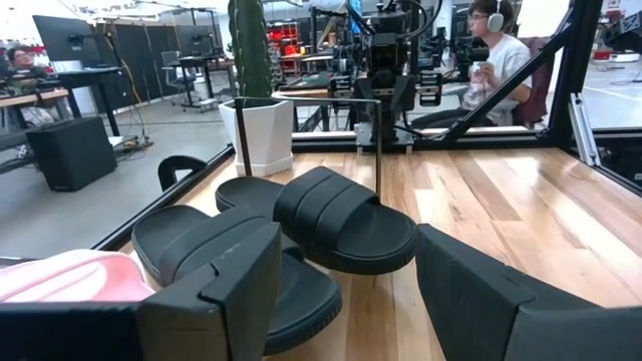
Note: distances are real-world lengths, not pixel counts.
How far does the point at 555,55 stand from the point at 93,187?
3593mm

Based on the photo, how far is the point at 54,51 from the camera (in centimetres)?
334.0

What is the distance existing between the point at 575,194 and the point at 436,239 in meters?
0.545

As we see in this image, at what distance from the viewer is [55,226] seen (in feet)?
7.841

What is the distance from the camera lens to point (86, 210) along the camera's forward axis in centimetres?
261.3

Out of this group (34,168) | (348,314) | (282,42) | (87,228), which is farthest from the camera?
(282,42)

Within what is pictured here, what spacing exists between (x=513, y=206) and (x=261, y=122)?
0.445 m

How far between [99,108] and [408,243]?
4.837m

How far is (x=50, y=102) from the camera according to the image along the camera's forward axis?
10.424 ft

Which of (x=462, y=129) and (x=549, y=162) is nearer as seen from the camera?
(x=549, y=162)

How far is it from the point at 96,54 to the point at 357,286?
4508 millimetres

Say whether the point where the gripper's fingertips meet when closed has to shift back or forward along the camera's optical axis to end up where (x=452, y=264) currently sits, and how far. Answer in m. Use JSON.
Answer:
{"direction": "back", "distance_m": 0.031}

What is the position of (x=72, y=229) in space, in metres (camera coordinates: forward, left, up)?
(2.345, 1.825, -0.336)

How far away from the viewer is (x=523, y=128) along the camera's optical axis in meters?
0.767

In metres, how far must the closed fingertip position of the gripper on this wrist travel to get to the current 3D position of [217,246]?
0.167

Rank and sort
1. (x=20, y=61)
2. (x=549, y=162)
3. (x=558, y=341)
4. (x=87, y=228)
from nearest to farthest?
(x=558, y=341) < (x=549, y=162) < (x=87, y=228) < (x=20, y=61)

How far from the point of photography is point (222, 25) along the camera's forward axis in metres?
5.381

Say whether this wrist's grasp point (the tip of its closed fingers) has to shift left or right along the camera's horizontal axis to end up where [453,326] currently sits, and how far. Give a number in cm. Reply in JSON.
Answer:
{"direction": "right", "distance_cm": 2.2}

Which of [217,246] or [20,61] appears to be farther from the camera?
[20,61]

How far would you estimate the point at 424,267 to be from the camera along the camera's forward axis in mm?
95

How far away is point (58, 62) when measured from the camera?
3387mm

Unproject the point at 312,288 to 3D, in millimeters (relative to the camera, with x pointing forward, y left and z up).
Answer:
(230, 7, -75)

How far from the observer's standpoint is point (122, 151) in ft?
13.236

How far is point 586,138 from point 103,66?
4.569 metres

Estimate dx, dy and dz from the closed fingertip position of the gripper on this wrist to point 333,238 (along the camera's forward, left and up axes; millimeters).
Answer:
(182, 1, -30)

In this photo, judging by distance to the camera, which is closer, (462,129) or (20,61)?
(462,129)

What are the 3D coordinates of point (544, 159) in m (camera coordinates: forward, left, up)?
(0.633, -0.434, 0.045)
